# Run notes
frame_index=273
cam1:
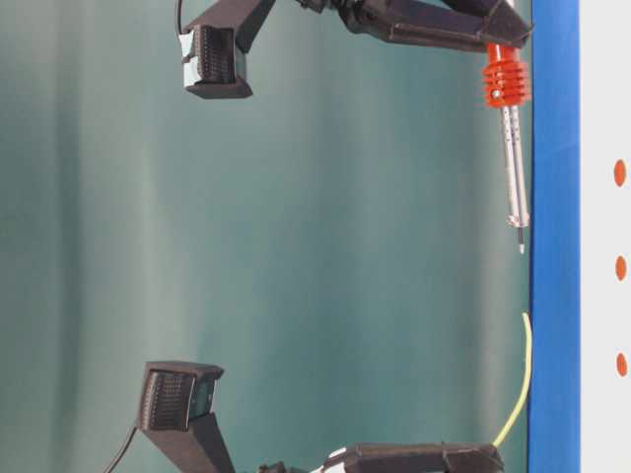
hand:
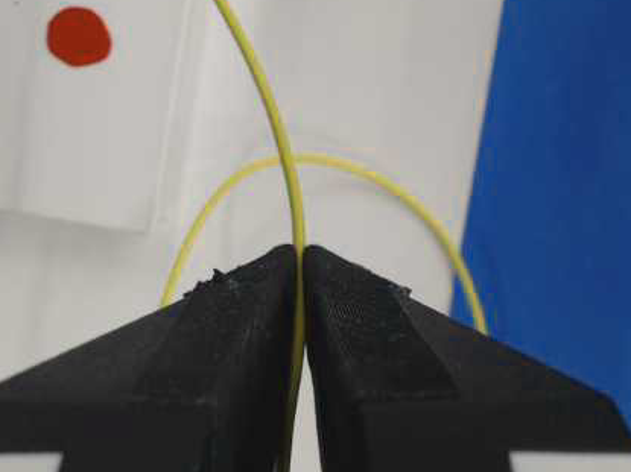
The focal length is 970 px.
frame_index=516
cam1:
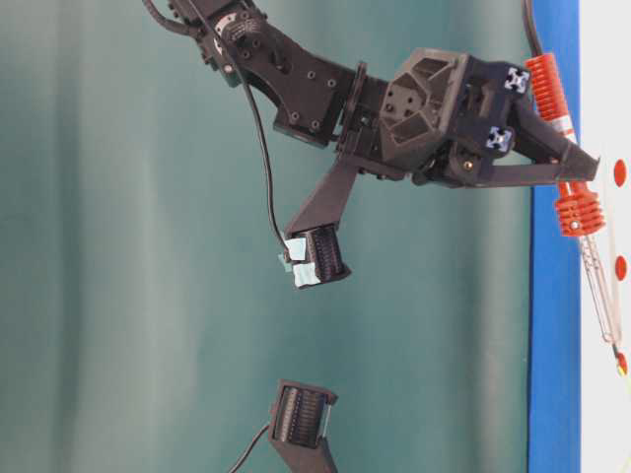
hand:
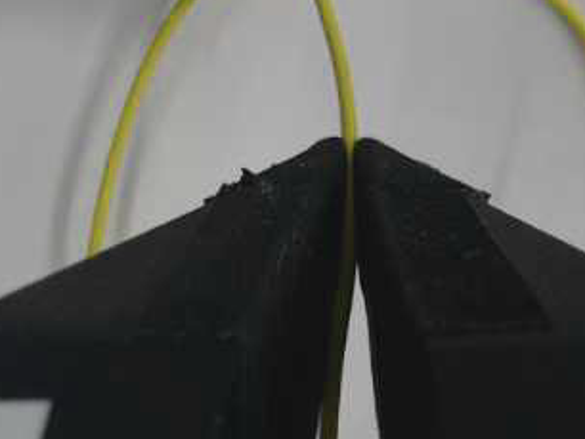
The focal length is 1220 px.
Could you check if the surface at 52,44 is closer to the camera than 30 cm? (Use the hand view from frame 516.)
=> yes
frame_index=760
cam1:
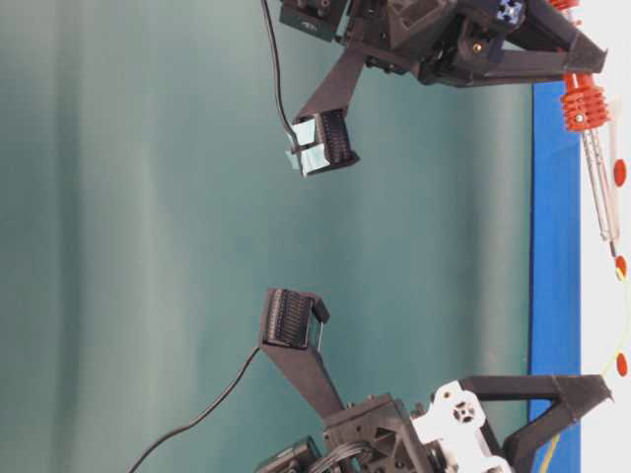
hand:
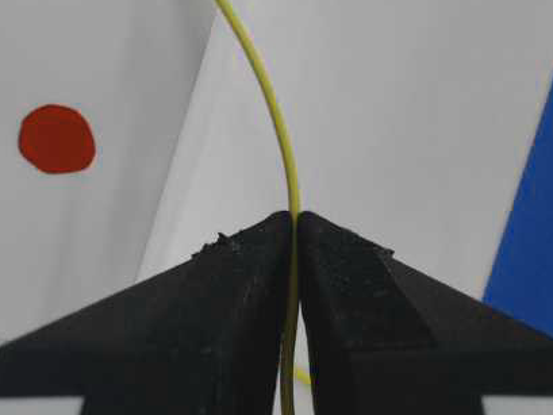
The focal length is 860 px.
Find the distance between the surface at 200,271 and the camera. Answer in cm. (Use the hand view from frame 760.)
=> 11.4 cm
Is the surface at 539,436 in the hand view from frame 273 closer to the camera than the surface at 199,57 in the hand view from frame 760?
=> yes
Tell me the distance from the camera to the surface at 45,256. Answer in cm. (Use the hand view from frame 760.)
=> 19.3 cm
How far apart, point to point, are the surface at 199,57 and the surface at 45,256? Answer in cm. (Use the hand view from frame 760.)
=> 5.6 cm
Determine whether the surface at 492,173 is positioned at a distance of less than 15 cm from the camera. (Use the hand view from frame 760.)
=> no
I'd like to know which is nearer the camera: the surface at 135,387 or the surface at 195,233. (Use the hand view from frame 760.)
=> the surface at 135,387
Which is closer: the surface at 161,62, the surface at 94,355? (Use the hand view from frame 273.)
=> the surface at 94,355
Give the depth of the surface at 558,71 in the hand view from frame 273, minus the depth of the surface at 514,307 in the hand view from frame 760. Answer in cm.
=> 5.4 cm
